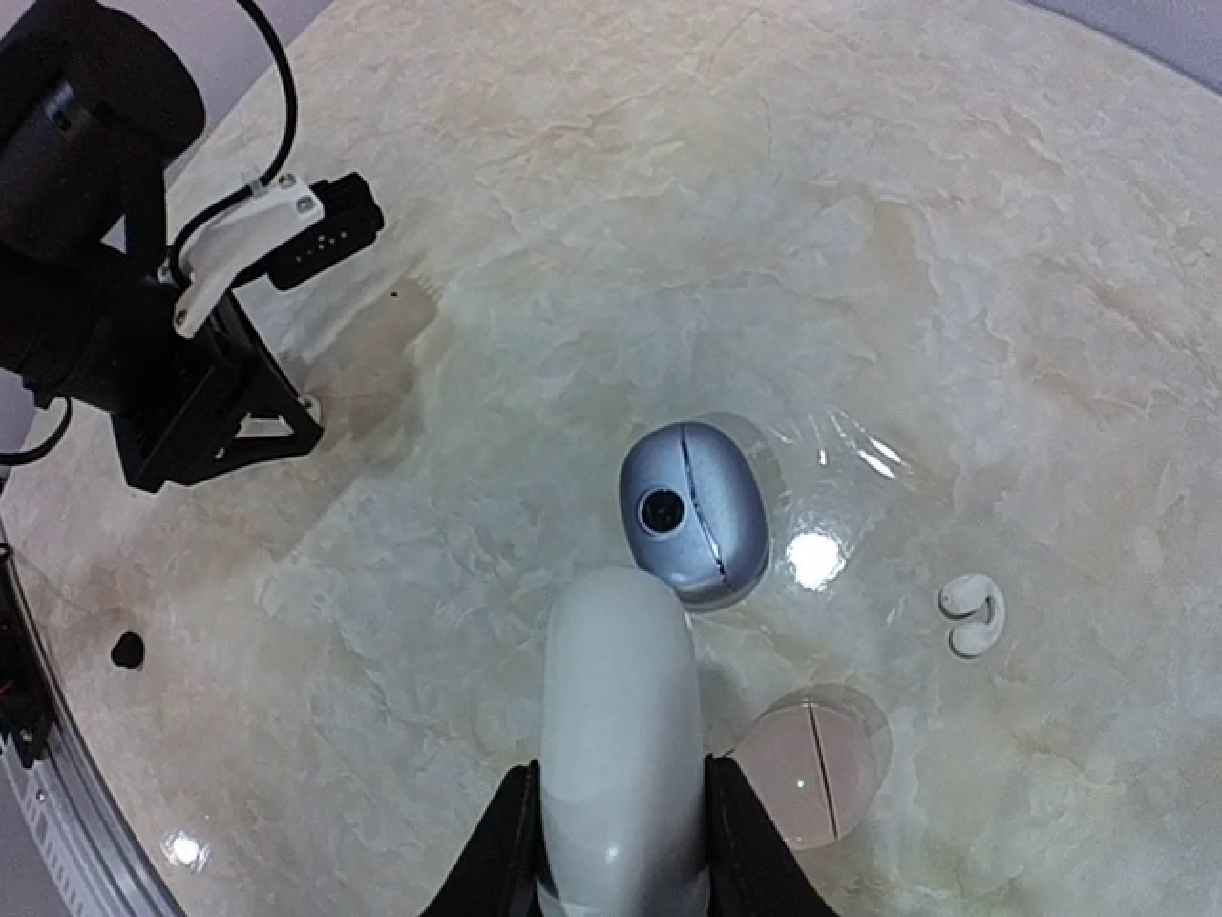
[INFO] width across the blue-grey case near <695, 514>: 4.7 centimeters
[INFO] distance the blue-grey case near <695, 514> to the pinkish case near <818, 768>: 9.2 centimeters
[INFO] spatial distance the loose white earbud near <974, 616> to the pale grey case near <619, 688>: 17.0 centimeters
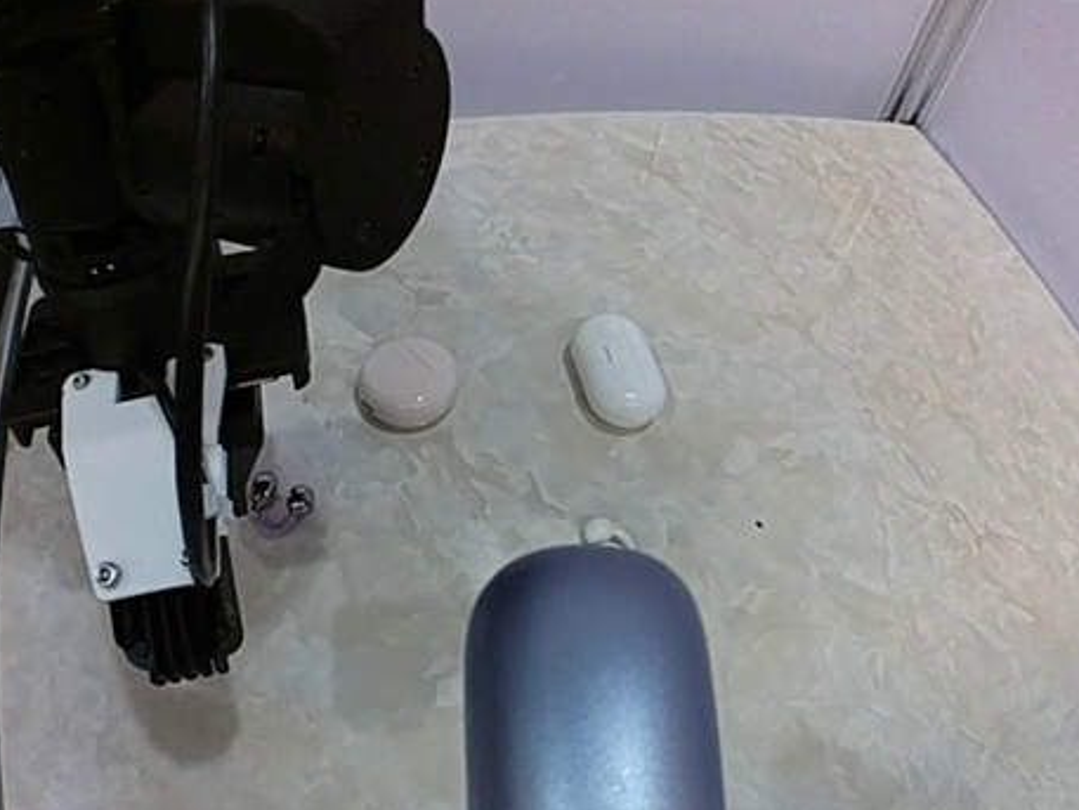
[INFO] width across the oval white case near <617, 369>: 4.2 centimeters
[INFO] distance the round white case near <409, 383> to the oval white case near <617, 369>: 10.0 centimeters
